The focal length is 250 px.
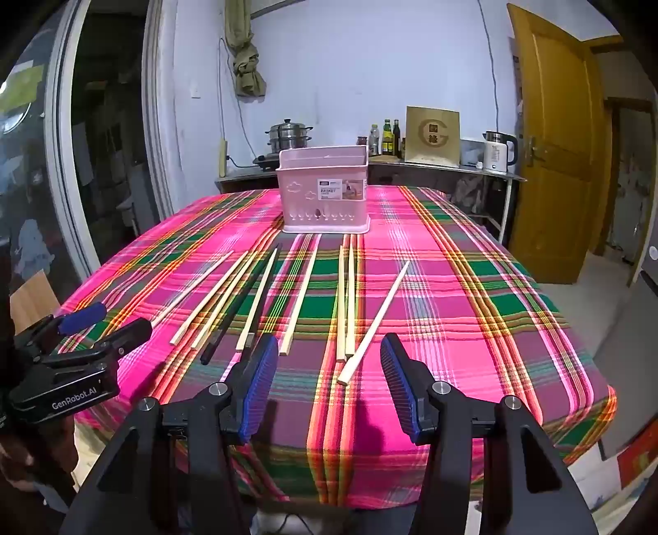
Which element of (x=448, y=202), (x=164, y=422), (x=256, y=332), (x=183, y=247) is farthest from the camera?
(x=448, y=202)

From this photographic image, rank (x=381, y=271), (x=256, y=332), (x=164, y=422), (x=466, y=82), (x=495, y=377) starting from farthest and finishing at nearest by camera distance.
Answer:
(x=466, y=82), (x=381, y=271), (x=256, y=332), (x=495, y=377), (x=164, y=422)

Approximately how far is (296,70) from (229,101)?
528 millimetres

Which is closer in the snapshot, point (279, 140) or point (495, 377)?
point (495, 377)

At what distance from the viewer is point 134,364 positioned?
0.18 m

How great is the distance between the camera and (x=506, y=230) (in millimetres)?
1248

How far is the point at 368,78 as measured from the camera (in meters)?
1.31

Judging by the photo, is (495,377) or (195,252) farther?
(195,252)

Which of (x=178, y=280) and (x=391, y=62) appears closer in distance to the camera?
(x=178, y=280)

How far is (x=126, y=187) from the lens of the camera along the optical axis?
2.12 meters

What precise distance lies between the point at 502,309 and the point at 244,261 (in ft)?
1.08

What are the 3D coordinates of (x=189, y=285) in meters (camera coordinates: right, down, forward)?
(-0.182, 0.012, 0.298)

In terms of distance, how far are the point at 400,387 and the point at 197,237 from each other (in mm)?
480

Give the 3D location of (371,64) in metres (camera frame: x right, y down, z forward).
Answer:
(0.299, -1.430, 1.250)

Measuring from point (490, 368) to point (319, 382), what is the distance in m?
0.14

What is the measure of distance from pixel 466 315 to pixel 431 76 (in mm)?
1783

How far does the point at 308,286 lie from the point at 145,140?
149.5 centimetres

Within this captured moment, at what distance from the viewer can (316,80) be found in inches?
54.29

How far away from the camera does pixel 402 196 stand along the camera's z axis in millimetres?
618

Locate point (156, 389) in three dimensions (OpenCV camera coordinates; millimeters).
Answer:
(-142, 95, 160)

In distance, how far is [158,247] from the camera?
1.418 feet

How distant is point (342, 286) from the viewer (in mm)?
276

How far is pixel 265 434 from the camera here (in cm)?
13.7
